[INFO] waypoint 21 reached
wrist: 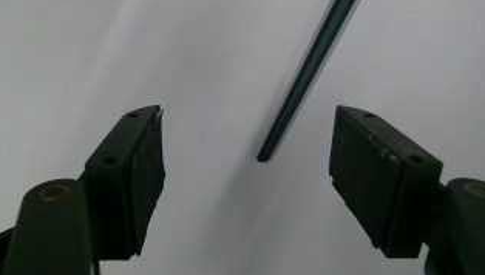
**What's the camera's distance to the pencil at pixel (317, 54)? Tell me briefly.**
I'd estimate 14.7 cm.

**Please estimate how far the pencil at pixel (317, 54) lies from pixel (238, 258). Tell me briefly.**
I'd say 9.9 cm.

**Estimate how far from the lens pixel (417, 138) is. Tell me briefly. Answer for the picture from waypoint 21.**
Its depth is about 14.7 cm.

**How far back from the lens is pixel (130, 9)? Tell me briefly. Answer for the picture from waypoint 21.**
About 15.3 cm from the camera.

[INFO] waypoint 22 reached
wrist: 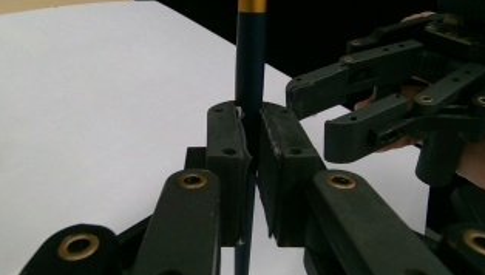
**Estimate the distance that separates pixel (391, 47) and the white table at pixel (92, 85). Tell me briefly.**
roughly 26.8 cm

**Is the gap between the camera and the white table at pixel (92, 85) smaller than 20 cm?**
no

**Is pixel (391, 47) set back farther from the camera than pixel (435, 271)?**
yes

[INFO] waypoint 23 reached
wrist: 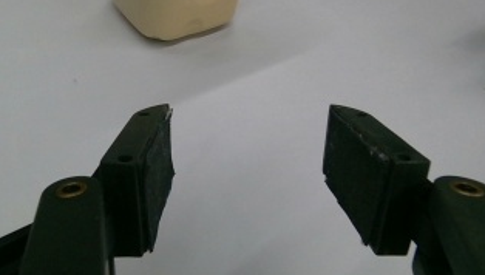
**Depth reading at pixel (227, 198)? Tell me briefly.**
Depth: 17.2 cm.

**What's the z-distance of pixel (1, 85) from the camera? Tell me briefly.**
Its depth is about 18.6 cm.

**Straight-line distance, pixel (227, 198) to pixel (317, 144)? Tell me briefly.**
Roughly 6.9 cm in a straight line.

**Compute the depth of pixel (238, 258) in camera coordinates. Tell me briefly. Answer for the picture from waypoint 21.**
Maybe 15.6 cm.

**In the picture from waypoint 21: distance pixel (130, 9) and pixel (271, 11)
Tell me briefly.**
~6.5 cm

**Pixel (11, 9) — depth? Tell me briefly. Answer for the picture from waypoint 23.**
It's about 22.9 cm away.

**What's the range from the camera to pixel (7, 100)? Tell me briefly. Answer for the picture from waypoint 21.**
I'd estimate 16.1 cm.

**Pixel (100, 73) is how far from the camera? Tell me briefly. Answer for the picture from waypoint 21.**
15.6 cm or so.

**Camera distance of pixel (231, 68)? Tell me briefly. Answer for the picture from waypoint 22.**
Roughly 46.2 cm.

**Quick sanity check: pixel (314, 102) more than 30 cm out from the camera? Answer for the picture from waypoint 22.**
no

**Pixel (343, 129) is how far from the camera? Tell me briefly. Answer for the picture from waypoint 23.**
9.9 cm or so.

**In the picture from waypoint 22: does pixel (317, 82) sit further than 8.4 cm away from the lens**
yes

